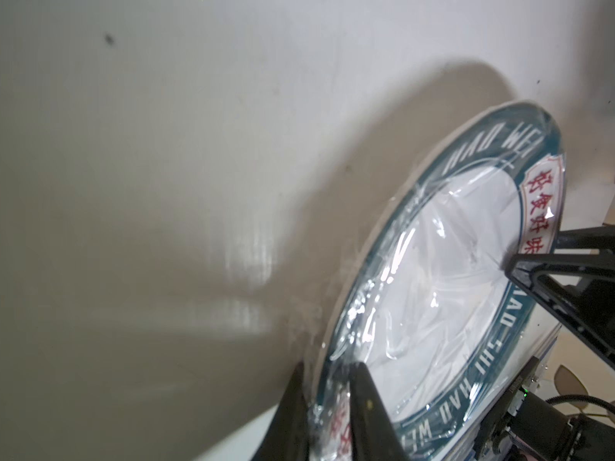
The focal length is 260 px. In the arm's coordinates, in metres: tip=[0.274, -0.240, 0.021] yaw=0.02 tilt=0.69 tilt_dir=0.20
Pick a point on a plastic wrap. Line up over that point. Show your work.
Plastic wrap: pixel (431, 315)
Spot straight below the gripper: (332, 375)
Error right in the picture: about 0.060 m
Error up in the picture: about -0.001 m
Picture right, in the arm's axes = (cos(yaw), sin(yaw)) = (cos(0.02), sin(0.02)) = (1.000, 0.020)
Picture up, in the arm's axes = (-sin(yaw), cos(yaw)) = (-0.020, 1.000)
Move = error right * picture right + error up * picture up = 0.060 * (1.000, 0.020) + (-0.001) * (-0.020, 1.000) = (0.060, 0.000) m
Goal = tip + move = (0.274, -0.240) + (0.060, 0.000) = (0.334, -0.240) m
Distance to move = sqrt(0.060^2 + 0.000^2) = 0.060 m
Lined up already (within 0.02 m)? 0.060 >= 0.02, so no
